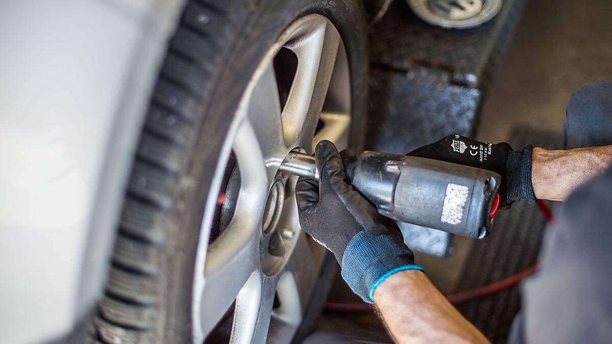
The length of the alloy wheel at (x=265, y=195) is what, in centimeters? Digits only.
41.3
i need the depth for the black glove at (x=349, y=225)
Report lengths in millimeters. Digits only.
999
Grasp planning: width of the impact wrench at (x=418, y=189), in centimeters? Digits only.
7.5
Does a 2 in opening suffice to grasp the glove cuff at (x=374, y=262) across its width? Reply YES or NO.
NO.
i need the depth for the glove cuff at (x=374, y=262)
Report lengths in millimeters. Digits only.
974
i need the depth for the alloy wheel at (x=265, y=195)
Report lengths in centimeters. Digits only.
101.0
